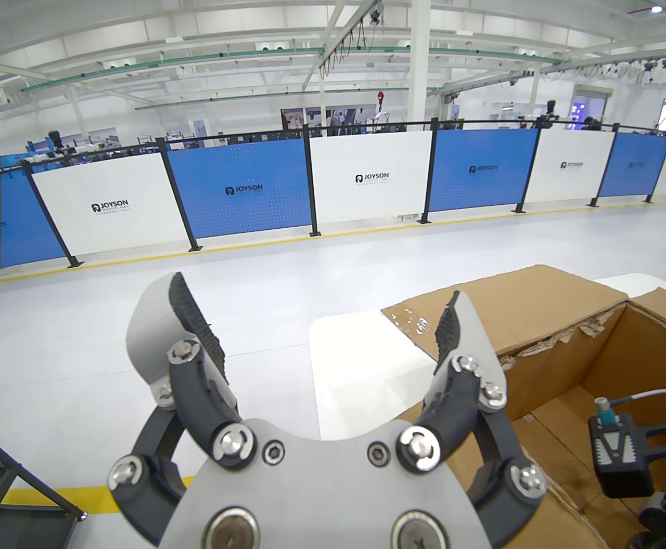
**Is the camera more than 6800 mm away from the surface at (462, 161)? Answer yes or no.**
No.

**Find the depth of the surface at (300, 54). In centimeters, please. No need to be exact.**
701 cm.

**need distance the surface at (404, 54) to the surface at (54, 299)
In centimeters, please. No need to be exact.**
983 cm.

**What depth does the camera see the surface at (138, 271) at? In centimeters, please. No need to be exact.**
241 cm.

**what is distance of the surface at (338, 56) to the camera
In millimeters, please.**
7134 mm.

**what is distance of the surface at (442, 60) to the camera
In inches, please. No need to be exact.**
297 in.

